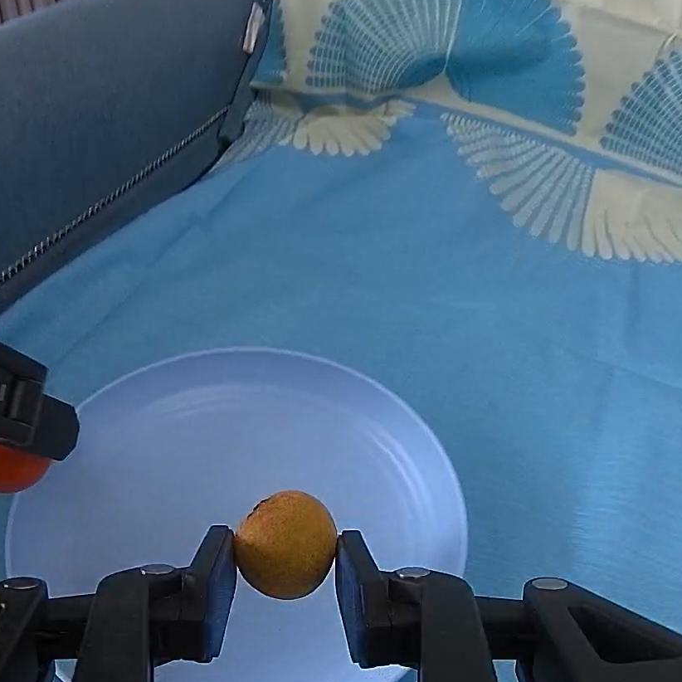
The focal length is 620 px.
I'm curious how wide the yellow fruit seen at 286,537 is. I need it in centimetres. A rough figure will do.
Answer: 2cm
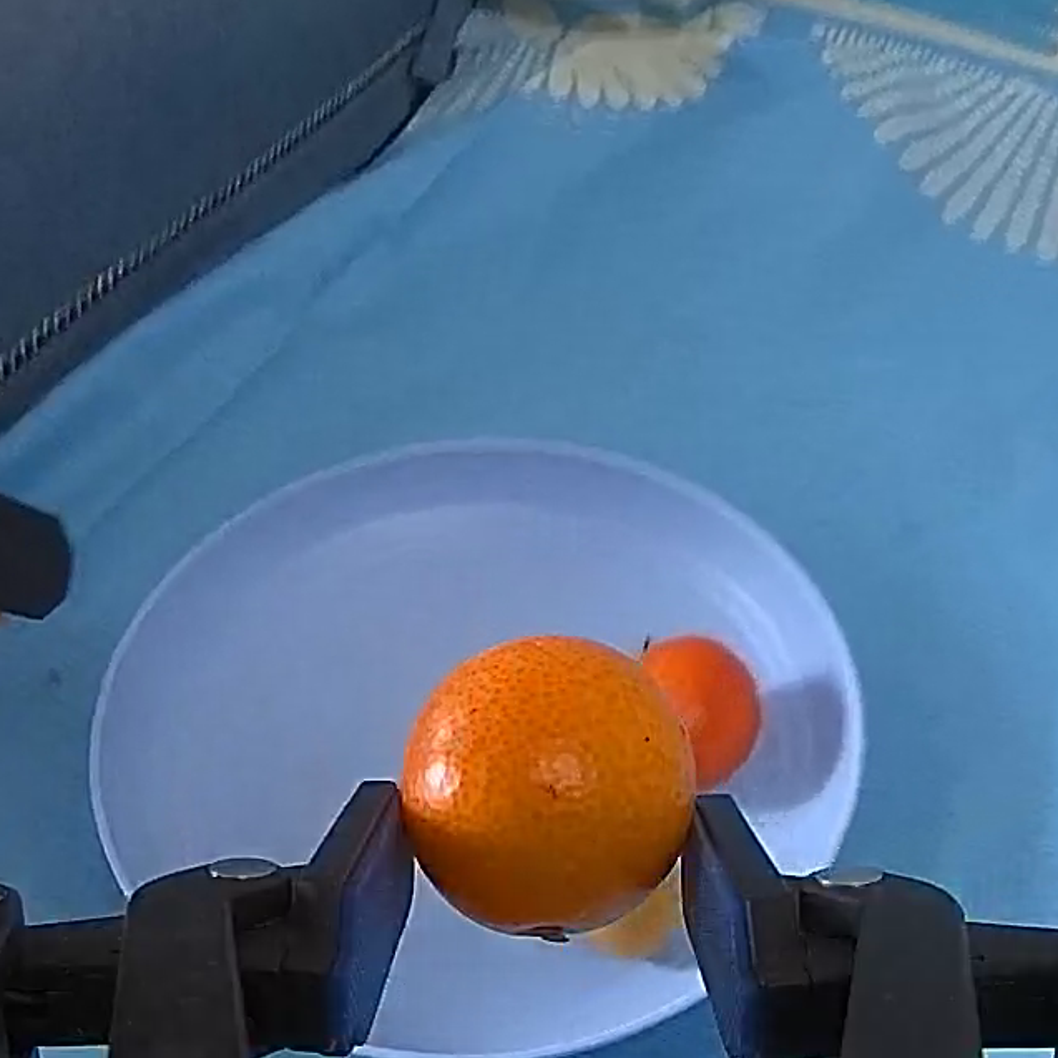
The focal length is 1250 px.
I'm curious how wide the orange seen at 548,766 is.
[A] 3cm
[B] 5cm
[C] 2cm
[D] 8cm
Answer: A
